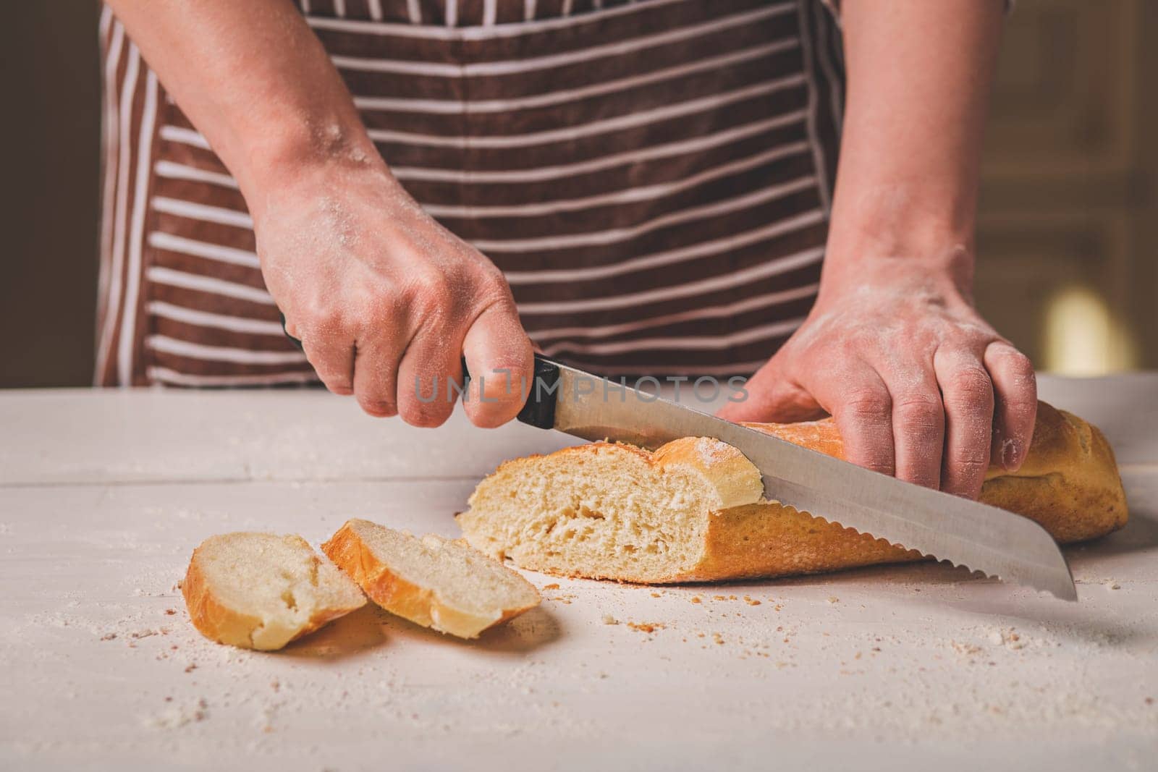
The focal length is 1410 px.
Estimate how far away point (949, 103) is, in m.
0.691
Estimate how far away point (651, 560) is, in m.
0.578
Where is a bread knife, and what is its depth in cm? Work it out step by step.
Pixel: (804, 480)
Edge pixels: (283, 317), (1076, 590)
Size in the image = √((1076 - 283)² + (590 - 317)²) = 839 px
Actual size ≈ 33.1 cm
Depth = focal length × actual size / size in the image = 1410 × 33.1 / 839 = 55.6 cm
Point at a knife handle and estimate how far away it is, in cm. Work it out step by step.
Pixel: (536, 395)
Edge pixels: (281, 330), (555, 399)
Size in the image = √((555 - 281)² + (399 - 330)²) = 283 px
Actual size ≈ 11.7 cm
Depth = focal length × actual size / size in the image = 1410 × 11.7 / 283 = 58.3 cm
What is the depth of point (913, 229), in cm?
66.9
